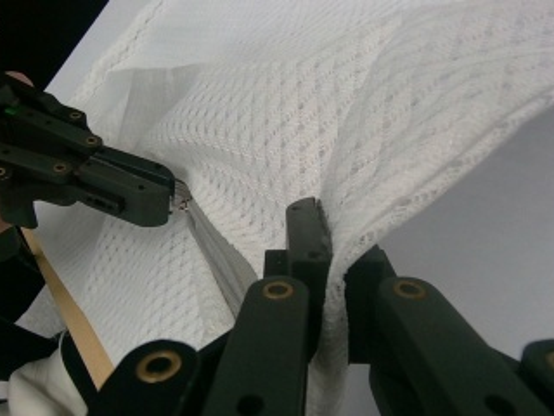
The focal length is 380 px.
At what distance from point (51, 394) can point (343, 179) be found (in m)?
0.38

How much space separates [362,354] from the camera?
0.263ft

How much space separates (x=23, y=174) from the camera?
159 millimetres

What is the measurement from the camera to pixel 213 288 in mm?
169

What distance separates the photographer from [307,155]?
0.516 ft

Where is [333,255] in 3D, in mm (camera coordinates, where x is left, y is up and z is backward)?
(-13, -11, -85)

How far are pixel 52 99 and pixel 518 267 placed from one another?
0.700ft

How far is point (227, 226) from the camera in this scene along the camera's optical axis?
0.18 m

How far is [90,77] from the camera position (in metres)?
0.36

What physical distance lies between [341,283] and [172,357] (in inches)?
1.57

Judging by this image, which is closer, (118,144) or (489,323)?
(489,323)

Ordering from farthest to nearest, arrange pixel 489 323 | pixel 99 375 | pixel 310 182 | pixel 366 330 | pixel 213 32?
pixel 213 32
pixel 99 375
pixel 310 182
pixel 489 323
pixel 366 330

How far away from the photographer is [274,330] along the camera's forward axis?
61 millimetres

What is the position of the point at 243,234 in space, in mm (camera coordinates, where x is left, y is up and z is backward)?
(15, -12, -170)

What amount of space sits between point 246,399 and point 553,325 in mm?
99

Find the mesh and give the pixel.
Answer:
(336, 252)

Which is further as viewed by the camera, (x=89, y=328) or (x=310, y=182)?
(x=89, y=328)

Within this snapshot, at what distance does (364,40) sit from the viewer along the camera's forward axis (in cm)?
17.5
